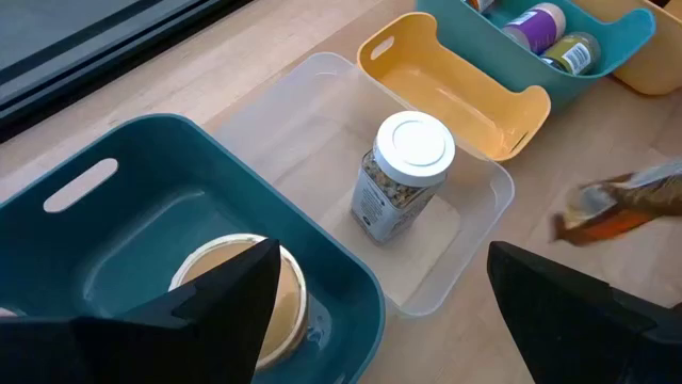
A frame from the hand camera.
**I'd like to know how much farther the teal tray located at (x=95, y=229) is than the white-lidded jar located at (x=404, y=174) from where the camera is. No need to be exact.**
Roughly 55 mm.

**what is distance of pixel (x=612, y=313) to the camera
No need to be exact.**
Roughly 61 mm.

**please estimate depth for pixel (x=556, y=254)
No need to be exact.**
Roughly 294 mm.

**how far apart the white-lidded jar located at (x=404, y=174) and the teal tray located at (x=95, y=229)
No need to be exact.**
Roughly 219 mm.

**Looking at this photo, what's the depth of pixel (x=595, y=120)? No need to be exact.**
Roughly 366 mm.

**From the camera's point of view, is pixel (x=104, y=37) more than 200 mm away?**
Yes.

